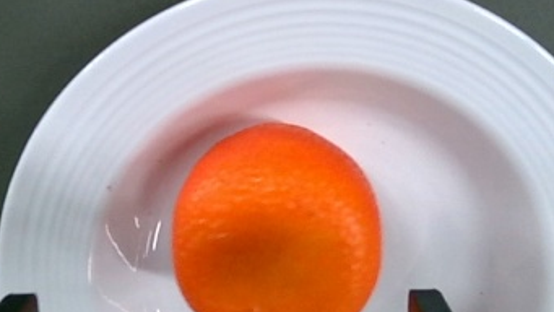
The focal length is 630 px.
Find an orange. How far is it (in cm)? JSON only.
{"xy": [278, 218], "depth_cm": 17.7}
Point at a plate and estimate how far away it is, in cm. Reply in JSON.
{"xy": [494, 164], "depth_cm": 21.6}
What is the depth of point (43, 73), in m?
0.230
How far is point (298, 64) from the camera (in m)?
0.207
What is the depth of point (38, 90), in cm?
23.1
